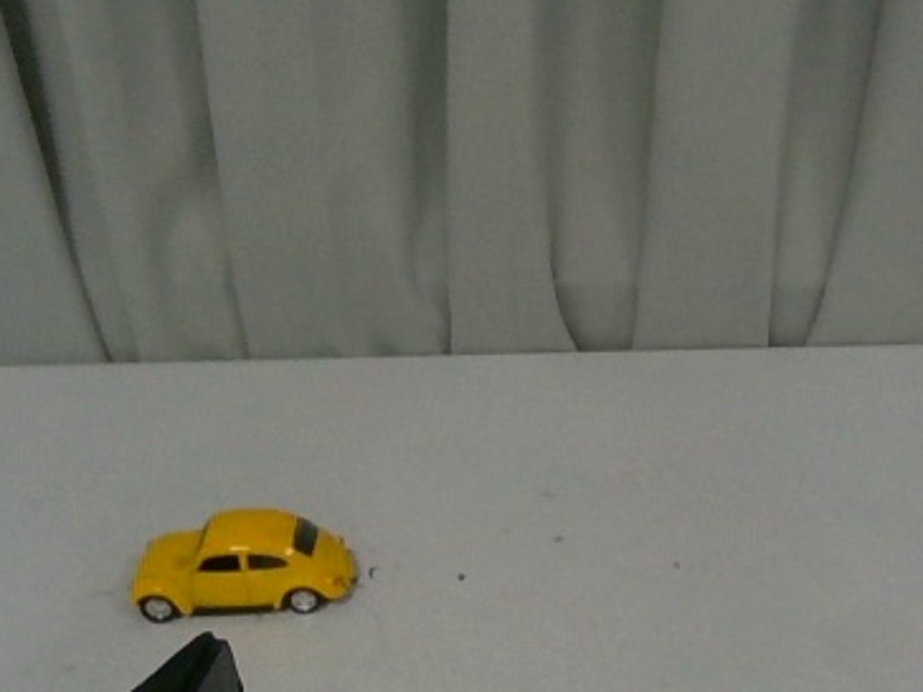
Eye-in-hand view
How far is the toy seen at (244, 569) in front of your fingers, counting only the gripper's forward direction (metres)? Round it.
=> 0.29 m
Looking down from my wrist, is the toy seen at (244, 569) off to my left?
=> yep
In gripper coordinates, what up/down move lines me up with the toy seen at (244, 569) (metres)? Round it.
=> down: 0.22 m
